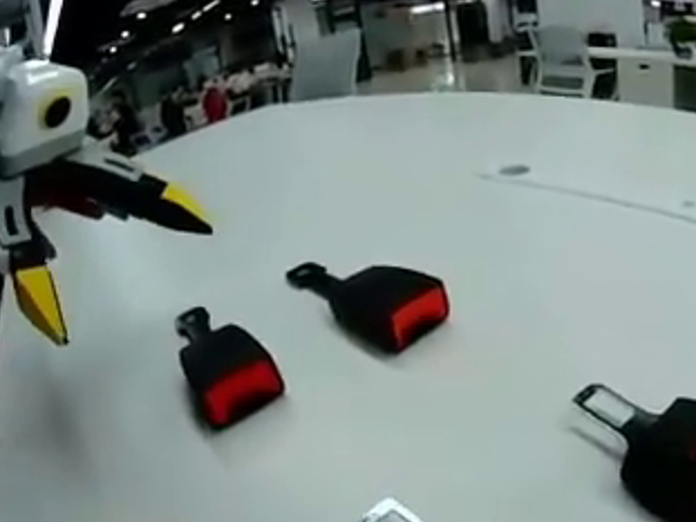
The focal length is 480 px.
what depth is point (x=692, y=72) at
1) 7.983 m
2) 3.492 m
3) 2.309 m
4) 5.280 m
3)
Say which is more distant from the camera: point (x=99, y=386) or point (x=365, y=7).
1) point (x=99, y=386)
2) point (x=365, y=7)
2)
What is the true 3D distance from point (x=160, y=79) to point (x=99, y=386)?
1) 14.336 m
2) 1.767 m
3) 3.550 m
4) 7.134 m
4)
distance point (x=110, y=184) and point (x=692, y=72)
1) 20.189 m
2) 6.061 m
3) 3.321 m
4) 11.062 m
3)
